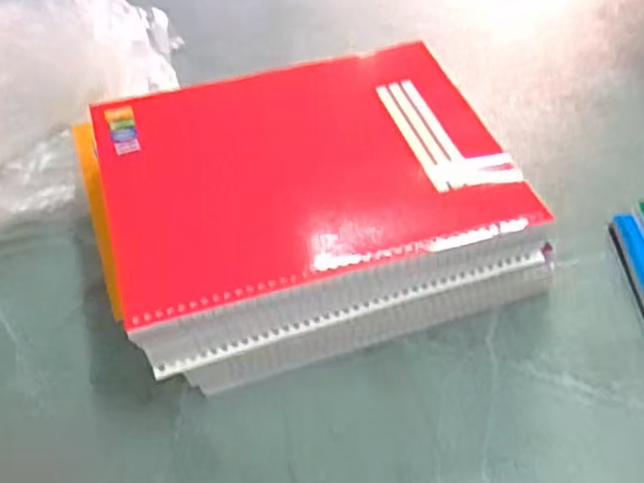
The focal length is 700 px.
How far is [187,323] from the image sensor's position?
1.234 feet

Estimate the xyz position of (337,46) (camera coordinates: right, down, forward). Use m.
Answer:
(0.014, -0.202, 0.754)

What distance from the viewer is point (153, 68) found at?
670 millimetres

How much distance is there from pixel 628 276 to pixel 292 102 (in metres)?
0.266

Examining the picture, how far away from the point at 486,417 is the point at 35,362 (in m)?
0.303

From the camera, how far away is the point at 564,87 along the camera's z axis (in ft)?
2.188

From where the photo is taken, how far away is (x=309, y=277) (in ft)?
1.275

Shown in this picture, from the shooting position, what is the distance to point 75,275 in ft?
1.727

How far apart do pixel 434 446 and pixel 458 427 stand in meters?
0.020

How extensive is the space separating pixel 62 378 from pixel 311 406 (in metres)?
0.171

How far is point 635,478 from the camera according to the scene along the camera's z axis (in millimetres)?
407

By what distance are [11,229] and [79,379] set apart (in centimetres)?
15.5

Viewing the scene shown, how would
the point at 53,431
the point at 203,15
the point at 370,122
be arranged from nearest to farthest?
the point at 53,431
the point at 370,122
the point at 203,15

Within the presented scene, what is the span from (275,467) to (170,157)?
0.212 metres

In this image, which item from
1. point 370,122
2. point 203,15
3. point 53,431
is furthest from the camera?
point 203,15

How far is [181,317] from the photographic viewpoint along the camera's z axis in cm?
37.5

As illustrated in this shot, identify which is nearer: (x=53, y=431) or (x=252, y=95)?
(x=53, y=431)

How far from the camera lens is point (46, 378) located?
46.3 cm

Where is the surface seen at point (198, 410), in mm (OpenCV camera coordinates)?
(-80, 109, 439)

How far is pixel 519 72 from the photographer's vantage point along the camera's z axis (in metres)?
0.697

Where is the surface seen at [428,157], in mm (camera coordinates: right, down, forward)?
(67, -52, 458)
